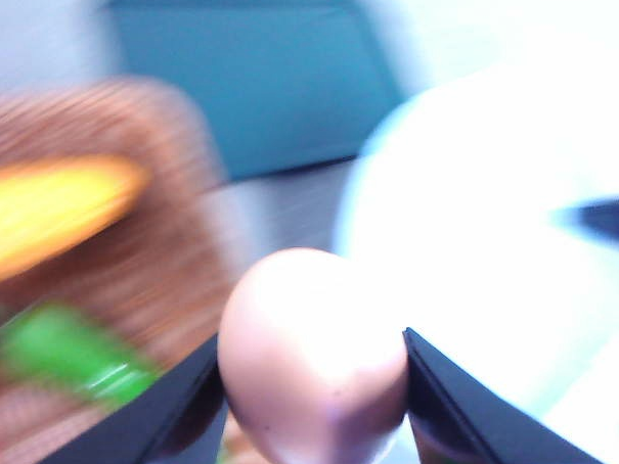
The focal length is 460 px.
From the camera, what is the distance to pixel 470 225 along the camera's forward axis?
0.26 metres

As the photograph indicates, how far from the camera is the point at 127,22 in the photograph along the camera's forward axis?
343mm

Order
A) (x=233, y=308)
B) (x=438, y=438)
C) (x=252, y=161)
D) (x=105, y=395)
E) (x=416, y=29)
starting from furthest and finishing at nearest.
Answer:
(x=416, y=29) > (x=252, y=161) > (x=105, y=395) > (x=233, y=308) > (x=438, y=438)

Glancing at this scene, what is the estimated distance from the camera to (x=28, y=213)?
0.23 m

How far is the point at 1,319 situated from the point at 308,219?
0.20 metres

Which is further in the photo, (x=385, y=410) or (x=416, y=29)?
(x=416, y=29)

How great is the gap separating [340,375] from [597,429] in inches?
17.13

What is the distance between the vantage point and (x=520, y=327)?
26.6 cm

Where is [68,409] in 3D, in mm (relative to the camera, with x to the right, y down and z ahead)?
(-125, 92, 246)

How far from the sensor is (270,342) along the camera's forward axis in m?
0.09

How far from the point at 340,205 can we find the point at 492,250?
13.9 cm

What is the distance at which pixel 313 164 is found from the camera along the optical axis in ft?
1.23

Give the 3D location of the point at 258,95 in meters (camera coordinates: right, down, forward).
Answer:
(-0.041, -0.109, 0.372)

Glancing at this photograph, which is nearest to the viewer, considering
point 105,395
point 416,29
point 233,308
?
point 233,308

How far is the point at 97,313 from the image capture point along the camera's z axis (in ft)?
0.88

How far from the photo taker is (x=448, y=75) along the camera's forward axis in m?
0.50

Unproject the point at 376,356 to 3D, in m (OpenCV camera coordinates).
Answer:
(0.013, 0.025, 0.093)

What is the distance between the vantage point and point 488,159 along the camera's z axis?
0.27 m

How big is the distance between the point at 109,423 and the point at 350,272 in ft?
0.18

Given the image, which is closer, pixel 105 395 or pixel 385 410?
pixel 385 410

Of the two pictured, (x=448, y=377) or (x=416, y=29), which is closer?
(x=448, y=377)

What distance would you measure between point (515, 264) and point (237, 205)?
188 millimetres

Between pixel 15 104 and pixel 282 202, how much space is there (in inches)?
6.99
